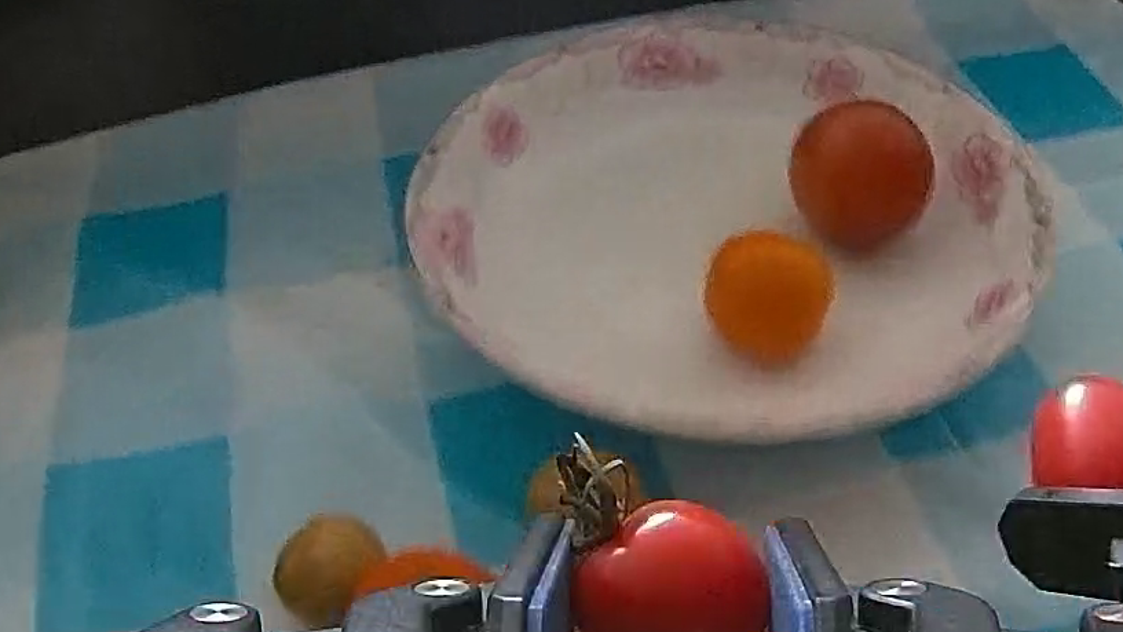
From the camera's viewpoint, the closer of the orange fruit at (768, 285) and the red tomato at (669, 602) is the red tomato.
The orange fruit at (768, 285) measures 1.3 inches across.
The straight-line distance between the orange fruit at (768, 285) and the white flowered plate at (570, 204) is 3.3 inches.
